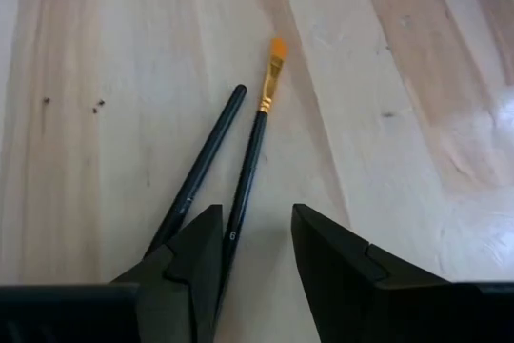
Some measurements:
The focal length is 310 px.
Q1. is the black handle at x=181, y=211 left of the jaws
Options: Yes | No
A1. Yes

